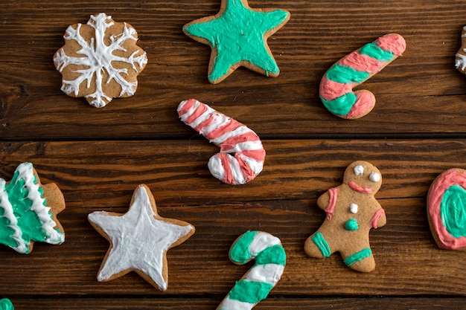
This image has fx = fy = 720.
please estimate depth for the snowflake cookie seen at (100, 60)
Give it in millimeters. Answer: I'd say 584 millimeters.
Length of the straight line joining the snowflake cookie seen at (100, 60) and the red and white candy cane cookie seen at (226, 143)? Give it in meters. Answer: It's about 0.123 meters.
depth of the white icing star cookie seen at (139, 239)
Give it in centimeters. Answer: It's roughly 57.3 centimeters from the lens.
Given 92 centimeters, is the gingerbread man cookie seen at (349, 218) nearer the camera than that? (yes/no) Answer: yes
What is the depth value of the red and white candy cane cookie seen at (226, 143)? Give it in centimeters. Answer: Roughly 57.2 centimeters.
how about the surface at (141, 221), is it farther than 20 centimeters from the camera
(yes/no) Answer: yes
